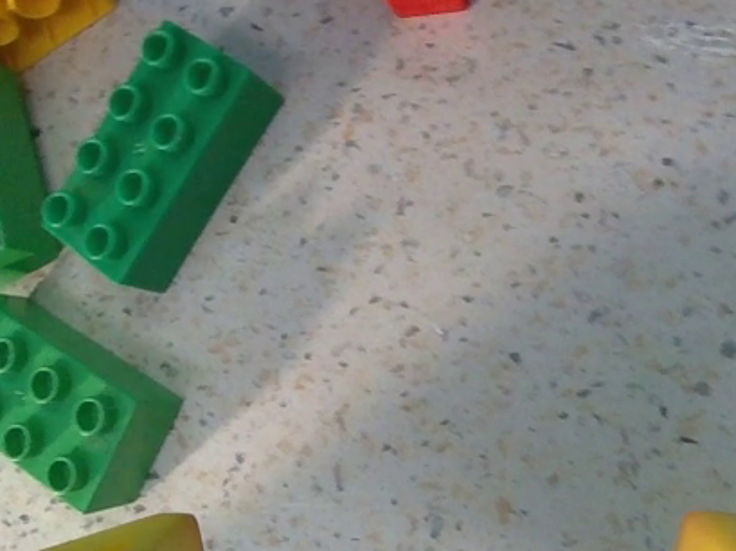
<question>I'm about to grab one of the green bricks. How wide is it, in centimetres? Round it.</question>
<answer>4 centimetres</answer>
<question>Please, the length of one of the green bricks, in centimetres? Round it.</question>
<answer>6 centimetres</answer>
